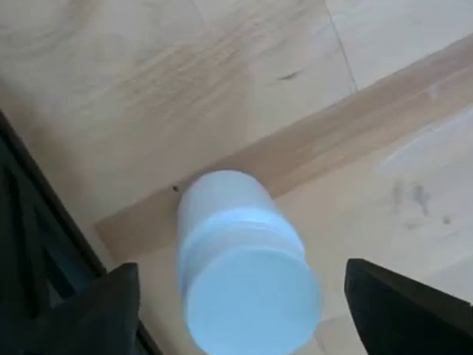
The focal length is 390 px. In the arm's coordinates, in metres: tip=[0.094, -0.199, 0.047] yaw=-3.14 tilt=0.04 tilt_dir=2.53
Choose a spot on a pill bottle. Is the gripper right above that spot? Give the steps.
Pill bottle: pixel (244, 273)
Where the gripper would land: (240, 272)
Gap right in the picture ~ 0.001 m
Gap up in the picture ~ 0.004 m
Picture right, in the arm's axes = (cos(yaw), sin(yaw)) = (cos(-3.14), sin(-3.14)) = (-1.000, -0.002)
Picture up, in the arm's axes = (-sin(yaw), cos(yaw)) = (0.002, -1.000)
Move = gap right * picture right + gap up * picture up = 0.001 * (-1.000, -0.002) + 0.004 * (0.002, -1.000) = (-0.001, -0.004) m
Target = tip + move = (0.094, -0.199) + (-0.001, -0.004) = (0.093, -0.203) m
Distance to move = sqrt((-0.001)**2 + (-0.004)**2) = 0.004 m
Lined up (within 0.02 m)? 0.004 < 0.02, so yes
